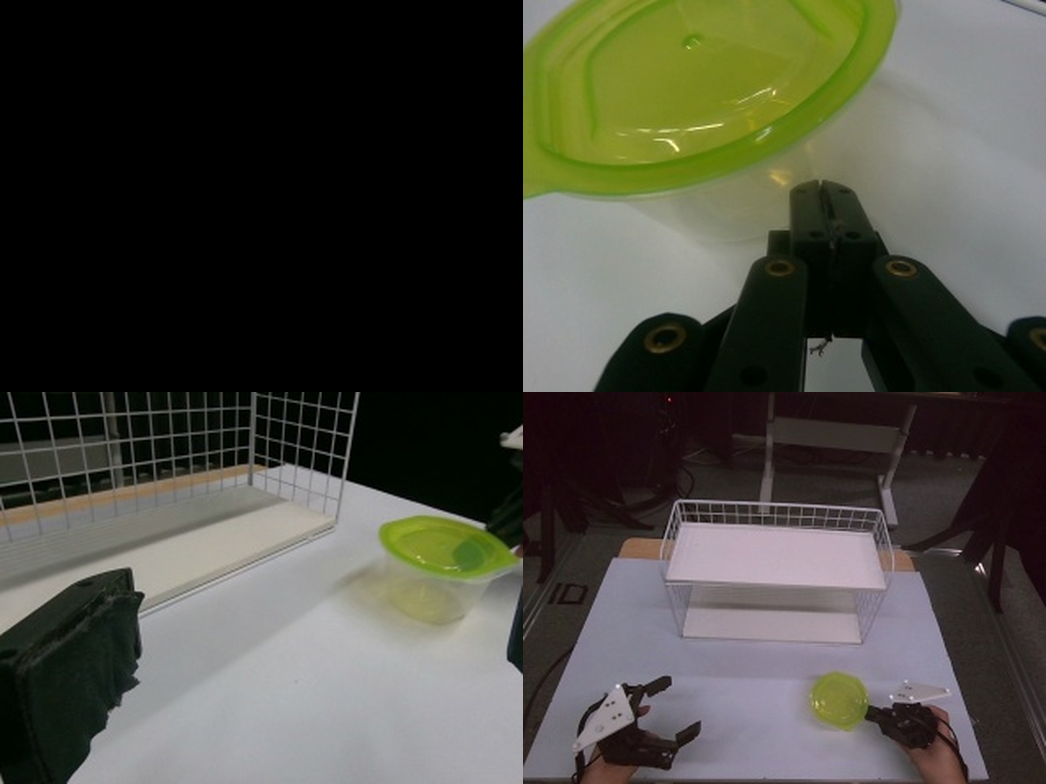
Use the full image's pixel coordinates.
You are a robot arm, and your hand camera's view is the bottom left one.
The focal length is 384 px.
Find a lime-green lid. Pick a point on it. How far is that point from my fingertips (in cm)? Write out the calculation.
Where the fingertips would meet: at (322, 594), depth ≈ 11.2 cm
Lime-green lid: at (442, 550), depth ≈ 34.8 cm
Ahead = object depth - fingertip depth = 34.8 - 11.2 = 23.6 cm
Right of the fingertips ≈ 13.2 cm
Down from the fingertips ≈ -2.6 cm
Distance = √(ahead² + right² + down²) = √(23.6² + 13.2² + (-2.6)²) = 27.2 cm
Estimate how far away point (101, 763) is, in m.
0.194
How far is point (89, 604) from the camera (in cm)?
7.2
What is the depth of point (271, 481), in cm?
60.6
